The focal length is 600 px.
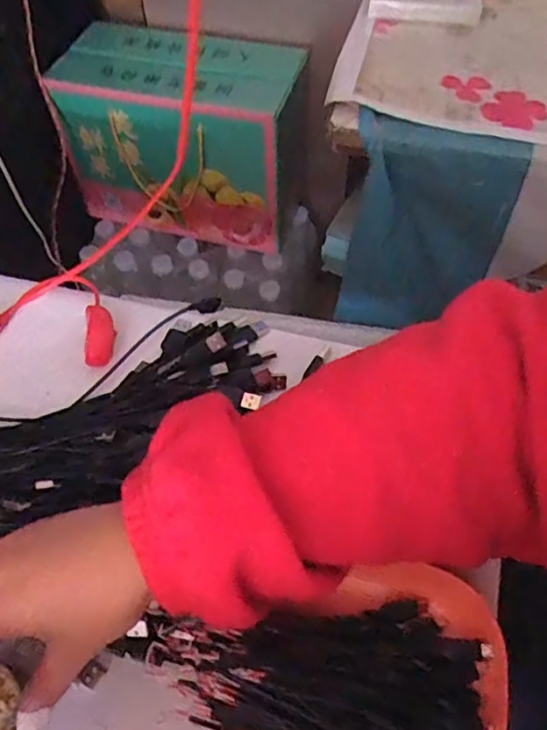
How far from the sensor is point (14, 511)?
0.370 meters

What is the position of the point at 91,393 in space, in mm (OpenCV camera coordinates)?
(-135, 21, 442)

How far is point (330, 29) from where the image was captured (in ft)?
2.518

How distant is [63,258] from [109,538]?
2.253 feet

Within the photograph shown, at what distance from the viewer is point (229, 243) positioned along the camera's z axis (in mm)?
908

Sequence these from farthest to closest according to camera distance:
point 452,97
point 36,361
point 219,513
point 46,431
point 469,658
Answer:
1. point 452,97
2. point 36,361
3. point 46,431
4. point 469,658
5. point 219,513

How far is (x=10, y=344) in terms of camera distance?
0.472 m

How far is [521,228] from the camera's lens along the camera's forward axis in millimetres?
637

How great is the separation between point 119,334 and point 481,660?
333 millimetres

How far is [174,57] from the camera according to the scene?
77.7cm

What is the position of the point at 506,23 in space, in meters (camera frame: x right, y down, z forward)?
(0.239, -0.351, 0.618)

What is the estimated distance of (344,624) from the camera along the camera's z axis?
1.104 feet

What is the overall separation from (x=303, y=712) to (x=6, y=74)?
2.426 feet

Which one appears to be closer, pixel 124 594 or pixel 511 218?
pixel 124 594

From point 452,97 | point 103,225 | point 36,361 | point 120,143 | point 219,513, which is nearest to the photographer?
point 219,513

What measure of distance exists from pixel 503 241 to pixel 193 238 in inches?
18.33

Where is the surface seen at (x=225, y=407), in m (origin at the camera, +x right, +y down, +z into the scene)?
(-0.025, 0.022, 0.308)

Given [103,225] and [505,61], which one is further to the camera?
[103,225]

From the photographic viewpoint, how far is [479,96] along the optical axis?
2.014 feet

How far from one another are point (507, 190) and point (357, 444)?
17.02 inches

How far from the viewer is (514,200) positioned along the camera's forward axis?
0.610 metres

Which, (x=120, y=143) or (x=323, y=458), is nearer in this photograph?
(x=323, y=458)

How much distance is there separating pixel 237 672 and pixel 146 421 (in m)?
0.170
